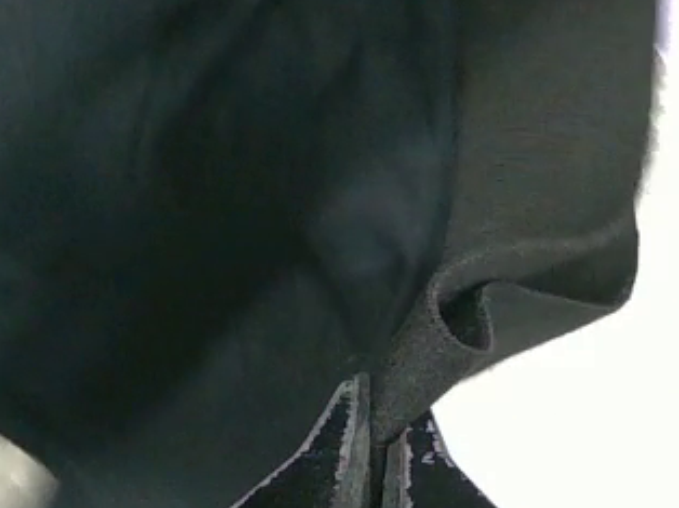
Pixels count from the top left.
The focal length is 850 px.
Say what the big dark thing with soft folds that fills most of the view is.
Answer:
It is a piece of dark fabric, possibly a garment.
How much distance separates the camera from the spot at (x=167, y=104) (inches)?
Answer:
~8.5 in
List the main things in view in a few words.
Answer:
Dark cloth, gripper fingers, bright white background
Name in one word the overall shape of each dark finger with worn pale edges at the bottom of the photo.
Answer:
Triangular
